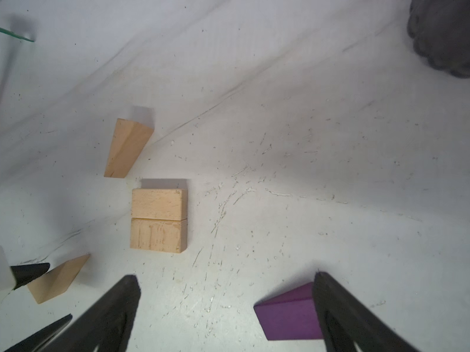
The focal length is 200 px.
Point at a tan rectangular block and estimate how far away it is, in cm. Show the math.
Pixel: (155, 235)
Edge pixels: (158, 250), (159, 220)
Size in pixels = √((159 - 158)² + (250 - 220)²) = 30 px
Physical size ≈ 2.9 cm
Depth = focal length × physical size / size in pixels = 200 × 2.9 / 30 = 19.3 cm
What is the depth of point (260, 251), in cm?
18.8
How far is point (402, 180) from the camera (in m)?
0.161
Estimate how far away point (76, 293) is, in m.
0.244
